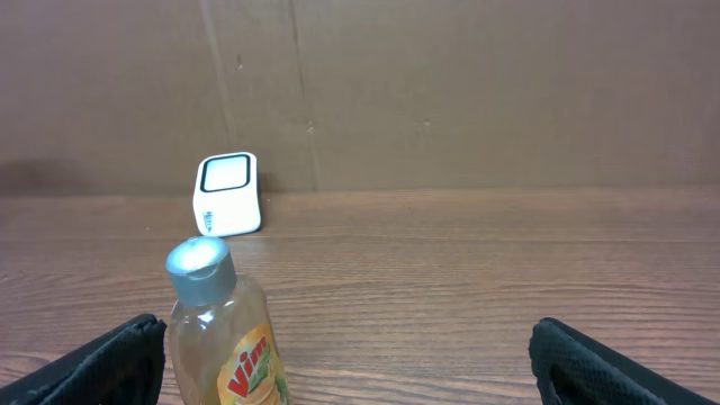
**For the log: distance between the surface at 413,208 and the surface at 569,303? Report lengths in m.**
About 0.257 metres

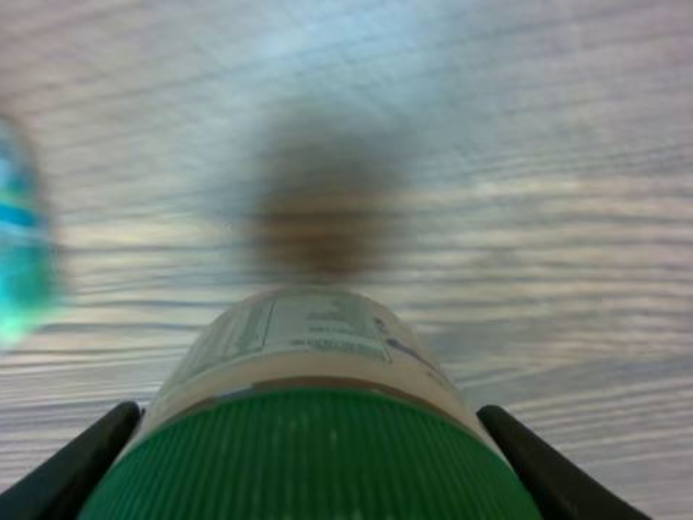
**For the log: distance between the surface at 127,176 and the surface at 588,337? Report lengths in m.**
About 0.186 metres

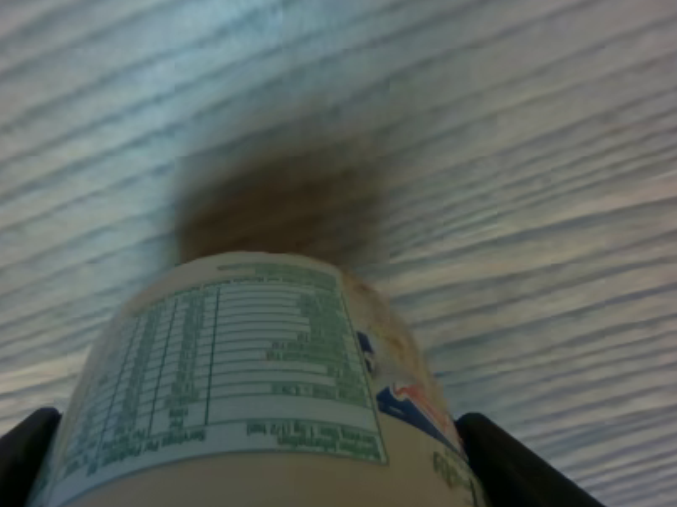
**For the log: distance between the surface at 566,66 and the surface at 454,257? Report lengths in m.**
About 0.060 metres

